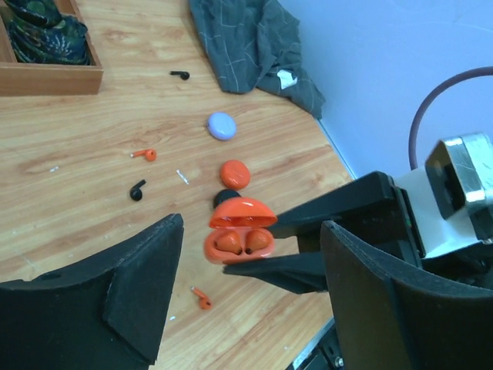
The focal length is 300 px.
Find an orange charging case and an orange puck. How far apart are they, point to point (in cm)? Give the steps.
Orange charging case: at (242, 215), depth ≈ 19.2 cm
Orange puck: at (235, 173), depth ≈ 46.3 cm
Difference in the image plane ≈ 4.3 cm
Depth difference = 46.3 - 19.2 = 27.1 cm
Total distance = sqrt(difference in the image plane^2 + depth difference^2) = sqrt(4.3^2 + 27.1^2) = 27.4 cm
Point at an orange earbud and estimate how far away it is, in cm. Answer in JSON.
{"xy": [204, 302], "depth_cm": 36.1}
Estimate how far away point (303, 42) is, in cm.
74.5
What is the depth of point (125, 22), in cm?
49.9
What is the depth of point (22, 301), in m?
0.048
